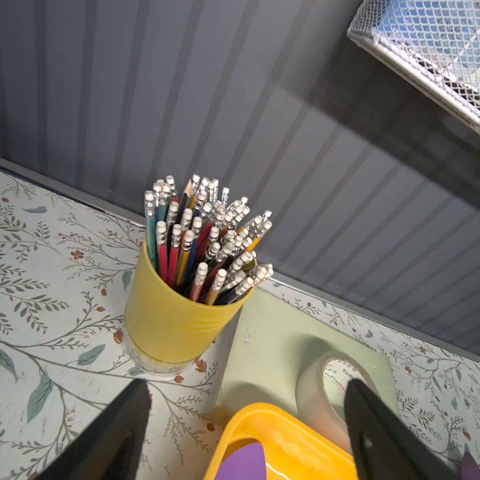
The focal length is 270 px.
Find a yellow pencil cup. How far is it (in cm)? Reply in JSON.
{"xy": [172, 325], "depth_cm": 23.8}
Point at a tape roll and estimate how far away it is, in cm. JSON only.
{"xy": [321, 404], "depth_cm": 30.0}
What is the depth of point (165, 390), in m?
0.31
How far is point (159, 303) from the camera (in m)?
0.23
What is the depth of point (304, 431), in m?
0.25
